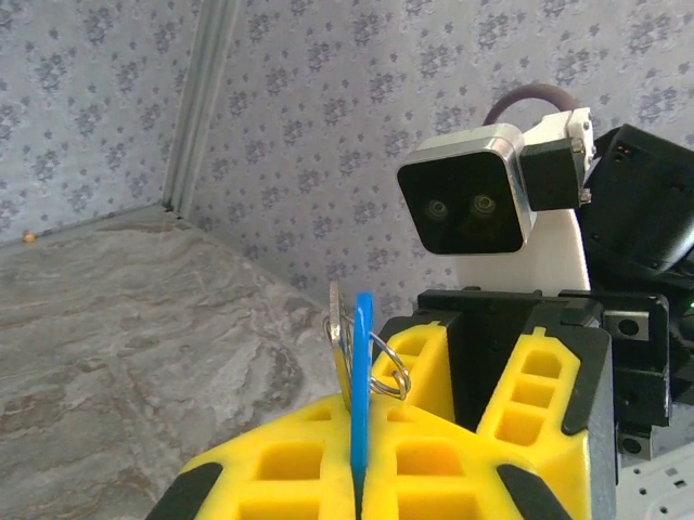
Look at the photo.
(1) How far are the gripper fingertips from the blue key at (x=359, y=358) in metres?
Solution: 0.030 metres
